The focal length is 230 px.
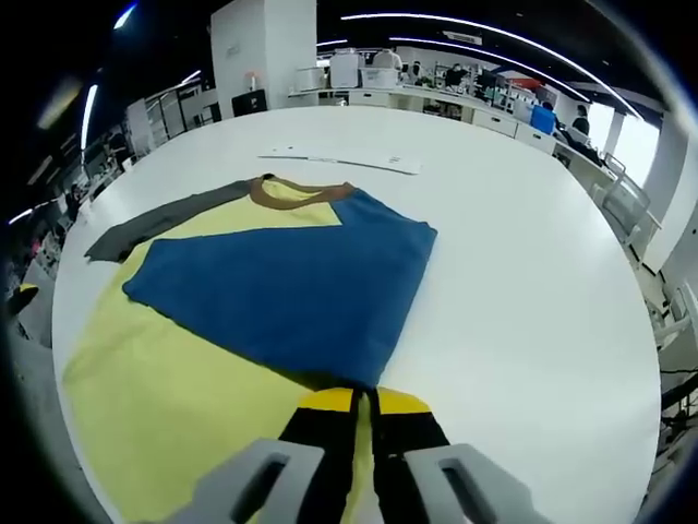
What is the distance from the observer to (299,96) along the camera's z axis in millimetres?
1941

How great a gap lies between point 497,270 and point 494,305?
0.04 m

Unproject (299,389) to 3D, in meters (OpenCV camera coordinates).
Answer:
(-0.035, 0.062, 0.117)

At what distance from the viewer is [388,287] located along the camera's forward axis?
153mm

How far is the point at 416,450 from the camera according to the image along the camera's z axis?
0.06 metres

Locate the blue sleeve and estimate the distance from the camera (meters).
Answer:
(290, 290), 0.152 meters

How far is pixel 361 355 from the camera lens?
0.400 feet

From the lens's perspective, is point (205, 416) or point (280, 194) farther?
point (280, 194)

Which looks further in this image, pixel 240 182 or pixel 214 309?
pixel 240 182

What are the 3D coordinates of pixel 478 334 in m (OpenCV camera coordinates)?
(0.082, 0.038, 0.143)

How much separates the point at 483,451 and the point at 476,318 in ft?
0.31

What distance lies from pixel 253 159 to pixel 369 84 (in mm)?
2010

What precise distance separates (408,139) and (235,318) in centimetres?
46.4

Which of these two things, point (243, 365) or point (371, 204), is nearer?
point (243, 365)

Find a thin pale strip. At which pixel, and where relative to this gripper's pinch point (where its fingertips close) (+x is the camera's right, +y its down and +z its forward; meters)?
(349, 161), offset (-0.029, -0.239, 0.193)

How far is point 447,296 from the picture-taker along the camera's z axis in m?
0.16

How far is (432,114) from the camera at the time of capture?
3.47m

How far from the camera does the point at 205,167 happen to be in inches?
14.71

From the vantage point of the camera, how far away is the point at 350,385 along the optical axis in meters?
0.11
